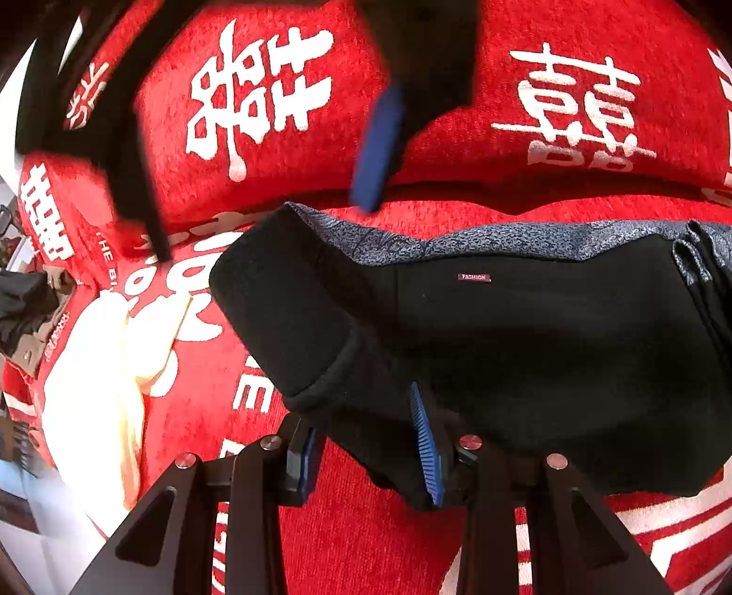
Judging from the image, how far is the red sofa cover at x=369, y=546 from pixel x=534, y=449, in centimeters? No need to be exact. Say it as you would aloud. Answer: twelve centimetres
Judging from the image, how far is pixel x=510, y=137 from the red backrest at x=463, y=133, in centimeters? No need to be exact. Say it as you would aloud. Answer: five centimetres
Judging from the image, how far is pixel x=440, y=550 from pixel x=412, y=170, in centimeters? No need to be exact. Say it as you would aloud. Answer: thirty-two centimetres
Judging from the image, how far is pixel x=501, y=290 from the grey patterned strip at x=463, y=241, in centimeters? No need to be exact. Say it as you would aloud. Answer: five centimetres
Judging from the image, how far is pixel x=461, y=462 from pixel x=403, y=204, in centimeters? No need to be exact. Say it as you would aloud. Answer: twenty-eight centimetres
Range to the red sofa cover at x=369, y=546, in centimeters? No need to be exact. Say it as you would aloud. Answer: thirteen centimetres
